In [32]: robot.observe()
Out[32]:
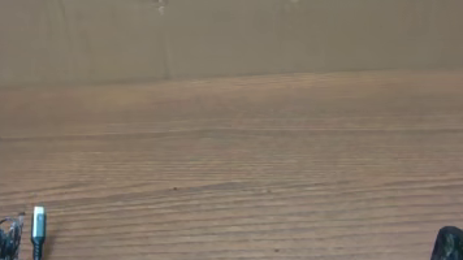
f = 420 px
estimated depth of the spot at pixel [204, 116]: 53.9 cm.
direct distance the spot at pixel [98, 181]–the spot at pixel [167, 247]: 12.9 cm.
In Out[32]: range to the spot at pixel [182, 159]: 46.1 cm.
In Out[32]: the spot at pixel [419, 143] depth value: 44.6 cm.
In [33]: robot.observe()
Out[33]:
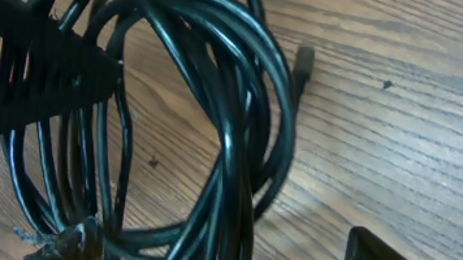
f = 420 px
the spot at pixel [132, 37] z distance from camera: 34.9 cm.
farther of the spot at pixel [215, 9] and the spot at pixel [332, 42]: The spot at pixel [332, 42].
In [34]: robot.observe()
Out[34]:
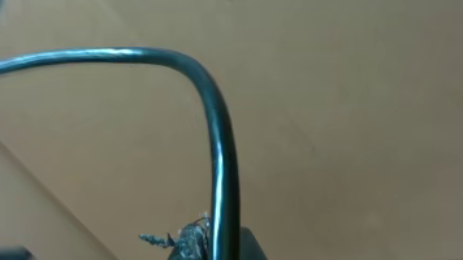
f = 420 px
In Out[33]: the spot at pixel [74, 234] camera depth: 8.4 cm.
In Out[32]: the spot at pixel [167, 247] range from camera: 35.3 cm.
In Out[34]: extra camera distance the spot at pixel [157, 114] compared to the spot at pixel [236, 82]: 12.5 cm.
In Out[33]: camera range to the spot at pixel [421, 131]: 26.3 cm.
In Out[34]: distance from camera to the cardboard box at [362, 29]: 46.5 cm.
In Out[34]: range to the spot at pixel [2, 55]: 86.6 cm.
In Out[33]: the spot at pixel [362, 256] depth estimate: 8.5 cm.
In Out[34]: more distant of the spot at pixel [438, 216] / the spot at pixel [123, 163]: The spot at pixel [123, 163].
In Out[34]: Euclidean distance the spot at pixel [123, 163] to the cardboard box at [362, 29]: 57.1 cm.
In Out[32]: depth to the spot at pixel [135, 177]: 43.8 cm.
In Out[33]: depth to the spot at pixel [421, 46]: 27.1 cm.
